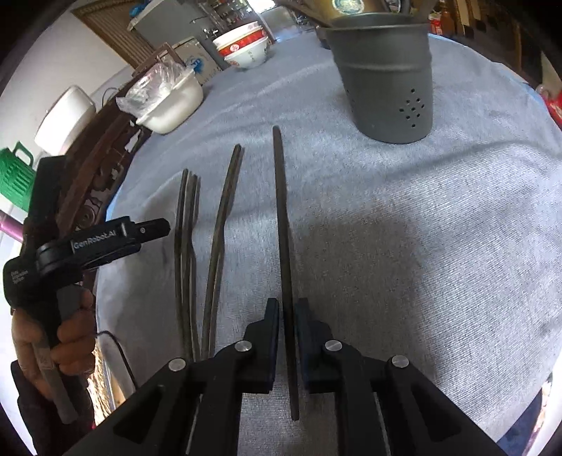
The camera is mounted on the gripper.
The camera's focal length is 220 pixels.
Q1. Is distance camera to point (364, 82) smaller than 6 cm?
A1. No.

Q2. Guess how far point (352, 350) is from the lens. (Unit: centimetres)
A2. 7.5 cm.

Q3. What depth would a depth sensor at the camera report for point (349, 107)? (Unit: centimetres)
A3. 18.3 cm.

Q4. How far into the scene is point (338, 133), counting from the camera? (Unit: centimetres)
A4. 17.2 cm.

Q5. Estimate how far from the lens point (259, 383) is. (Unit: centimetres)
A5. 6.5 cm.

Q6. How far is point (235, 314) from where the picture was taken? (Unit: centimetres)
A6. 14.6 cm.

Q7. How much distance separates the camera from point (393, 178)? (Unit: centimetres)
A7. 13.3 cm.

